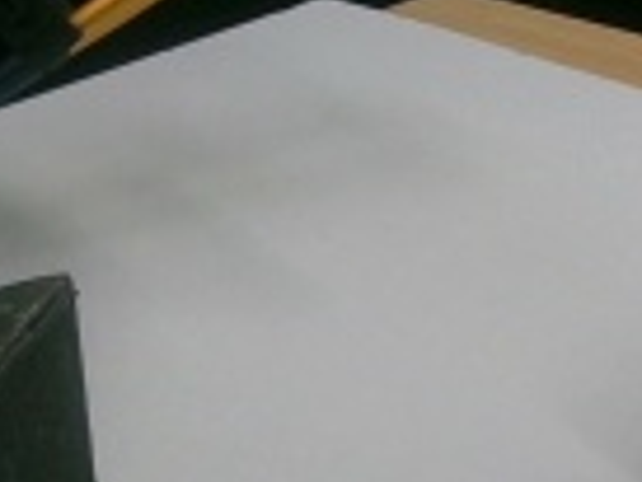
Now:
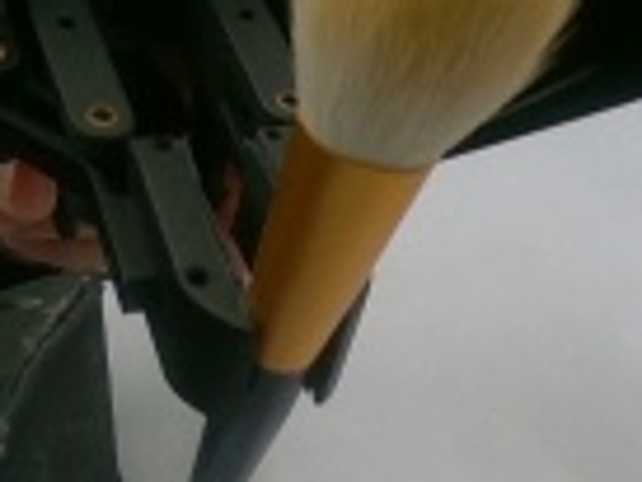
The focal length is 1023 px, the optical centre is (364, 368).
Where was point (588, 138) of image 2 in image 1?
[117, 82]
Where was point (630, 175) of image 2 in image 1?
[151, 105]
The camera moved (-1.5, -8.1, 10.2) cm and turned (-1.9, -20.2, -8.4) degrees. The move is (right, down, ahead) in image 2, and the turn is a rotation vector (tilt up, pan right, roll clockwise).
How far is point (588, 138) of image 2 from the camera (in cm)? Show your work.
In image 1: (117, 82)
Lens distortion: small
Corrected for the turn = (117, 82) rotated by (1.9, 20.2, 8.4) degrees = (528, 43)
Shift in y = 43 - 138 = -95 px
Pixels from centre = 43 - 368 = -325 px
Depth = (focal length × move down - pixels from centre × move ahead) / shift = (1023 × (-8.1) - (-325) × 10.2) / (-95) = (-8286.3 - (-3315)) / (-95) = -4971.3 / (-95) = 52.3 cm
